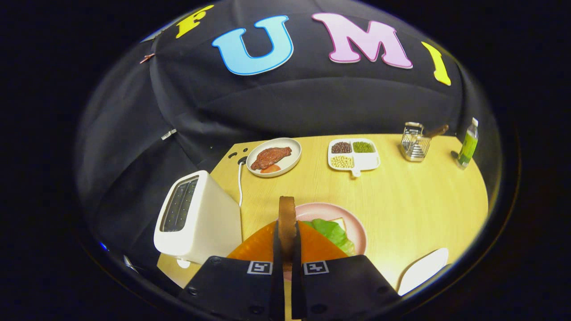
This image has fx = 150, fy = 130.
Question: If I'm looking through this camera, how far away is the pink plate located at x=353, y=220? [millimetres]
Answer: Maybe 268 mm.

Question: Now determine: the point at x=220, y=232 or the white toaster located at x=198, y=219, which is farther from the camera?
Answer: My answer is the point at x=220, y=232.

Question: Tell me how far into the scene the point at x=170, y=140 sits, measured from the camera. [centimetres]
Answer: About 64.9 cm from the camera.

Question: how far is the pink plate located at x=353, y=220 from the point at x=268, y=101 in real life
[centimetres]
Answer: 55.3 cm or so.

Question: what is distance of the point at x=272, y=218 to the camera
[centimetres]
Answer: Somewhere near 34.1 cm.

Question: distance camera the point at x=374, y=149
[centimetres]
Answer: It's roughly 42.3 cm from the lens.

